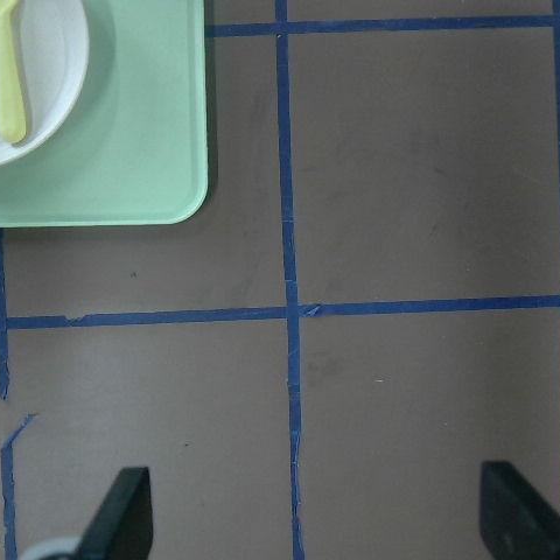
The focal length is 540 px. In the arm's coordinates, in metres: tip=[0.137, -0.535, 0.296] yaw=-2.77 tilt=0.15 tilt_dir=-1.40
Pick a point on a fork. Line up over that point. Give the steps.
Fork: at (7, 69)
Going straight down, the gripper lands at: (279, 364)
Gap right in the image ≈ -0.215 m
Gap up in the image ≈ 0.246 m
Image right, in the arm's axes = (cos(yaw), sin(yaw)) = (cos(-2.77), sin(-2.77)) = (-0.932, -0.363)
Image up, in the arm's axes = (-sin(yaw), cos(yaw)) = (0.363, -0.932)
Move = gap right × image right + gap up × image up = -0.215 × (-0.932, -0.363) + 0.246 × (0.363, -0.932) = (0.290, -0.151) m
Target = tip + move = (0.137, -0.535) + (0.290, -0.151) = (0.427, -0.686) m
Length of the move = √(0.290² + (-0.151)²) = 0.327 m
Already lined up (within 0.02 m)? 0.327 ≥ 0.02, so no
